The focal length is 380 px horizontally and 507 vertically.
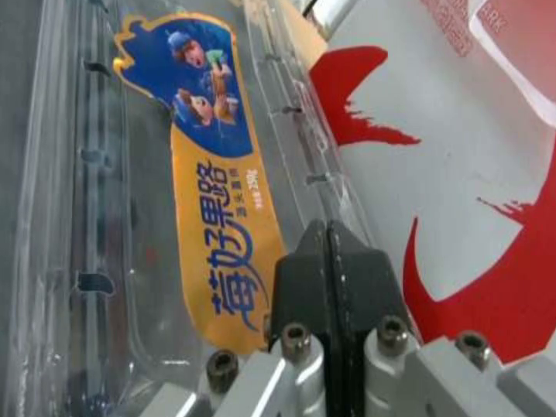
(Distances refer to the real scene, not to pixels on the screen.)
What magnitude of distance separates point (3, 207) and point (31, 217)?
0.041 feet

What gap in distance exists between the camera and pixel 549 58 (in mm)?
246

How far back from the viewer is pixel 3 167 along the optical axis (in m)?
0.137

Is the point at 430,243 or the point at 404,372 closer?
the point at 404,372

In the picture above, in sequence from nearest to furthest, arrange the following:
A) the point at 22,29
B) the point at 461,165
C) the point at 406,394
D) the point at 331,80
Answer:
the point at 406,394 → the point at 22,29 → the point at 461,165 → the point at 331,80

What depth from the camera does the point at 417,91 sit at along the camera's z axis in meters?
0.311

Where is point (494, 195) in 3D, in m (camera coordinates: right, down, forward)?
(0.159, -0.007, 0.268)

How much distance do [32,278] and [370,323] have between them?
117 mm

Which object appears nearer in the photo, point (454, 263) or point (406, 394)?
point (406, 394)

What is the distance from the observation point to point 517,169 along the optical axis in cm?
25.9

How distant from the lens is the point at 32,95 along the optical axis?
171 mm

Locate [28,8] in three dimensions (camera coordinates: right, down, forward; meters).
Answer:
(-0.121, -0.073, 0.188)

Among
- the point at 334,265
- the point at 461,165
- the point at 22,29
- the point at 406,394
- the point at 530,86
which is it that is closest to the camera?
the point at 406,394

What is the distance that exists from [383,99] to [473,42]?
78 mm

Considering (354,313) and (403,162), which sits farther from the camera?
(403,162)

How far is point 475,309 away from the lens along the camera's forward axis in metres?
0.279

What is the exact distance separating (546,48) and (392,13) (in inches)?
5.13

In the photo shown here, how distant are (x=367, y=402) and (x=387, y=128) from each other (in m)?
0.257

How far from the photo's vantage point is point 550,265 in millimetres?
251

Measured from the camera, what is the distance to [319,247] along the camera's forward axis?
13.2 centimetres

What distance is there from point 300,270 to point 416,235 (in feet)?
0.707

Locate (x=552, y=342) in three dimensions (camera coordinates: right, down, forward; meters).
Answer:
(0.194, 0.071, 0.254)

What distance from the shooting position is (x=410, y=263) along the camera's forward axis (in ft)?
1.016
